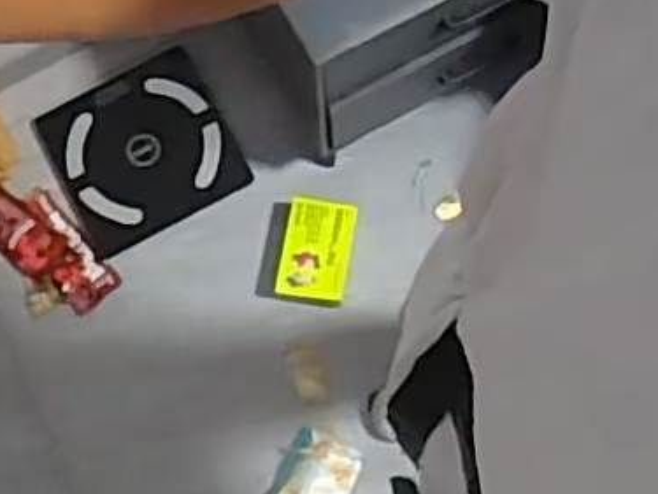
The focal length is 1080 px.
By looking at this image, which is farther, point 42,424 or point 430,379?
point 42,424

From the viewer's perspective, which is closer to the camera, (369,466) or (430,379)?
(430,379)

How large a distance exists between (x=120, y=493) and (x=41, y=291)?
1.097ft

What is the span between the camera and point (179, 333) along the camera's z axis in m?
1.647

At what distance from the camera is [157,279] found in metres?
1.665

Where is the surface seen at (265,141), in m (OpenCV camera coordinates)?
(-0.101, -0.170, 1.721)

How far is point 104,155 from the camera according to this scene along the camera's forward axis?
1710 millimetres

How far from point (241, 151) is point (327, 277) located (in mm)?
264

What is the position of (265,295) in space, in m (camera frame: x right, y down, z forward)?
(-0.094, 0.072, 1.612)

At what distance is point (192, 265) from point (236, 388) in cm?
20.3

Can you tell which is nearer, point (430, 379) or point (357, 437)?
point (430, 379)

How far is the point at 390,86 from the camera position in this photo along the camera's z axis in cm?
149.2

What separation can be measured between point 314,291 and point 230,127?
1.024 feet

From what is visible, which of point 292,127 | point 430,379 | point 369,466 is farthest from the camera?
point 292,127

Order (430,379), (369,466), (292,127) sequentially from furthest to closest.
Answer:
(292,127), (369,466), (430,379)

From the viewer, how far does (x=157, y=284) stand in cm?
166.3

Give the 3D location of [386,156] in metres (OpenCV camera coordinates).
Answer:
(0.091, -0.142, 1.701)

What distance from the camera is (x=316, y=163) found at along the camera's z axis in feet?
5.603

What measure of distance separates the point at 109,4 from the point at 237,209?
4.158 feet

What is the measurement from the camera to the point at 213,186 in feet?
5.591

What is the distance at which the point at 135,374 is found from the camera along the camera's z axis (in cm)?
162.3

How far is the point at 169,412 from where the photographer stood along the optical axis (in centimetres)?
161.1

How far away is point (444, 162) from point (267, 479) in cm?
55.6
